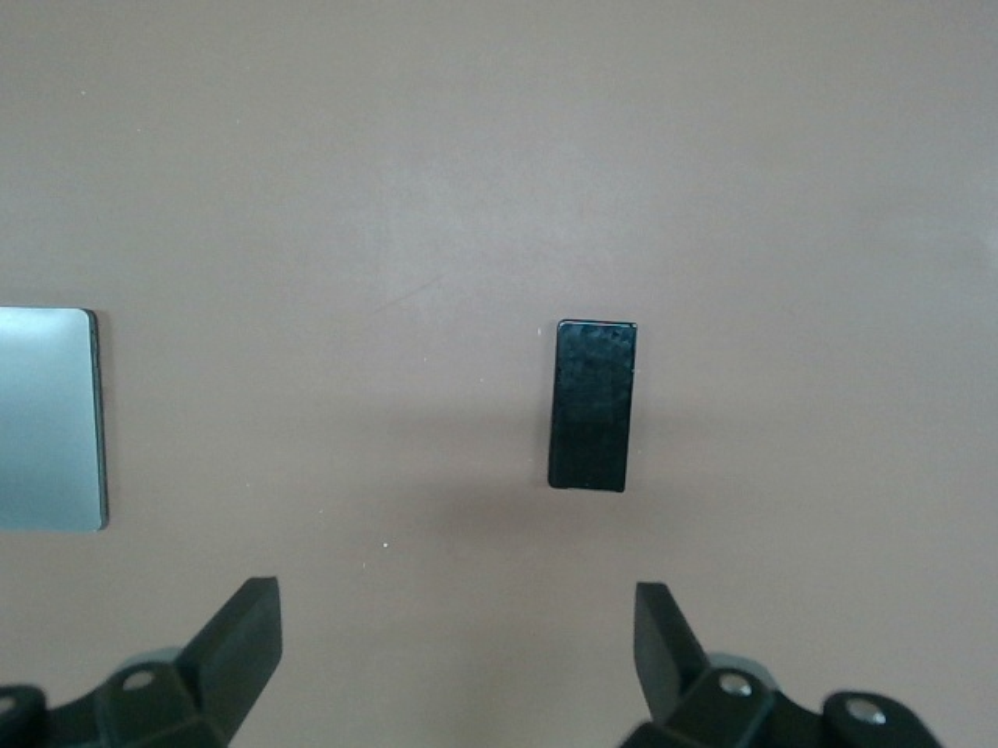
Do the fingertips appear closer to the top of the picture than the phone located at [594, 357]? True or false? False.
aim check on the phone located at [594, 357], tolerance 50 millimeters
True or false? False.
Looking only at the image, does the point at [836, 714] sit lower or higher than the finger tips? Lower.
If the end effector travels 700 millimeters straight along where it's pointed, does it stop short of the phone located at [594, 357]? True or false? False.
